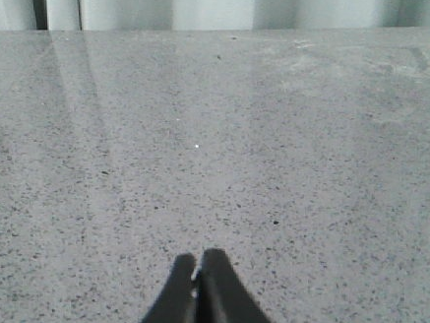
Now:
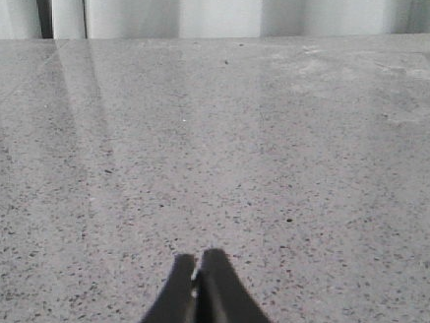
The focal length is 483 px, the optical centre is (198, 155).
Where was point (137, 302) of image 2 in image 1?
[133, 303]
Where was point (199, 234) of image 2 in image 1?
[191, 236]
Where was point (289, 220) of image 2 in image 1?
[276, 222]
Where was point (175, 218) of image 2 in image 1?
[169, 220]
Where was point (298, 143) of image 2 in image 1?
[286, 143]
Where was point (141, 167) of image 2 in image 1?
[136, 168]
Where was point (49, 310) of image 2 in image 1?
[53, 310]
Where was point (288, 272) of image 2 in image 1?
[273, 273]
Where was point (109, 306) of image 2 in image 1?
[108, 306]
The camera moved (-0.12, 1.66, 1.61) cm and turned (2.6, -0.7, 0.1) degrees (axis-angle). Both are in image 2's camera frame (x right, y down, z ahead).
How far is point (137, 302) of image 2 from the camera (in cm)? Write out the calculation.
Match in image 1: (133, 303)
Lens distortion: small
With the camera's turn undone = (133, 303) rotated by (-2.6, 0.7, -0.1) degrees = (138, 327)
Disparity in y = 327 - 302 = 25 px
Pixels from centre = 327 - 155 = 172 px
Depth = (focal length * move down - pixels from centre * move ahead) / disparity = (483 * 1.66 - 172 * 1.61) / 25 = (801.78 - 276.92) / 25 = 524.86 / 25 = 21.0 cm
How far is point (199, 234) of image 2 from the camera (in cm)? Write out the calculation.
Match in image 1: (191, 236)
Lens distortion: small
With the camera's turn undone = (191, 236) rotated by (-2.6, 0.7, -0.1) degrees = (197, 259)
Disparity in y = 259 - 234 = 25 px
Pixels from centre = 259 - 155 = 104 px
Depth = (focal length * move down - pixels from centre * move ahead) / disparity = (483 * 1.66 - 104 * 1.61) / 25 = (801.78 - 167.44) / 25 = 634.34 / 25 = 25.4 cm
